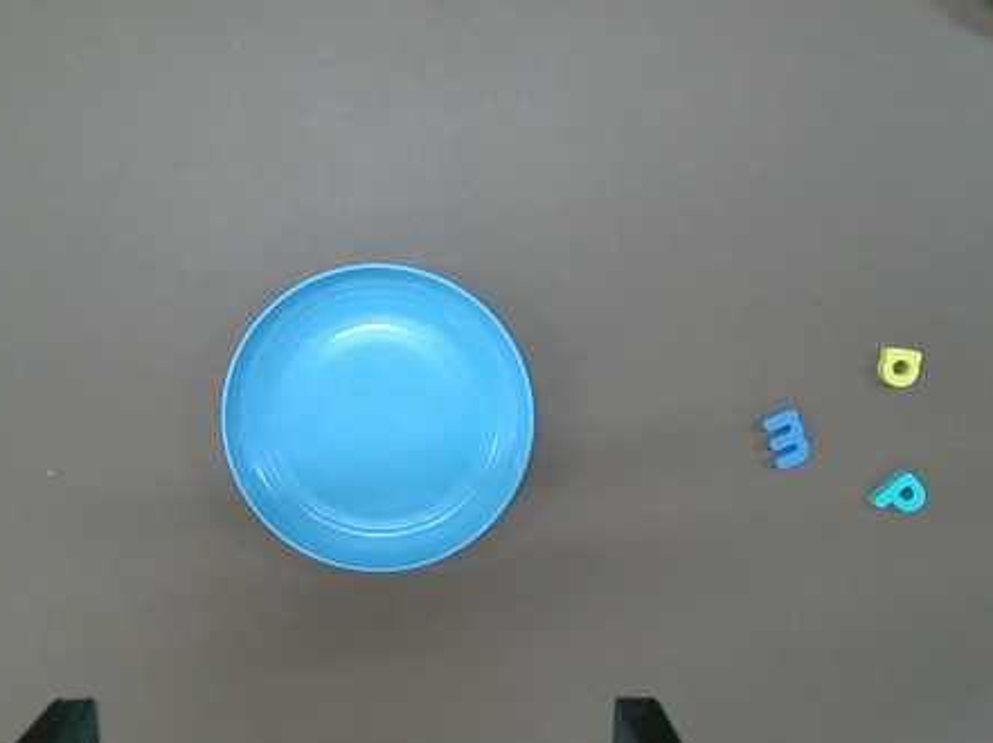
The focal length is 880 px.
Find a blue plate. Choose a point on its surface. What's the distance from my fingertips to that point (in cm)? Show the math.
Where the fingertips would meet: at (359, 717), depth: about 16.4 cm
Blue plate: at (379, 415), depth: about 57.0 cm
Ahead = object depth - fingertip depth = 57.0 - 16.4 = 40.6 cm
Right of the fingertips: about -1.3 cm
Down from the fingertips: about -4.4 cm
Distance = sqrt(ahead^2 + right^2 + down^2) = sqrt(40.6^2 + (-1.3)^2 + (-4.4)^2) = 40.9 cm
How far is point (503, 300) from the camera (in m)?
0.568
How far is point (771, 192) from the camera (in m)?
0.561
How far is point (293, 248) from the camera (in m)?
0.563
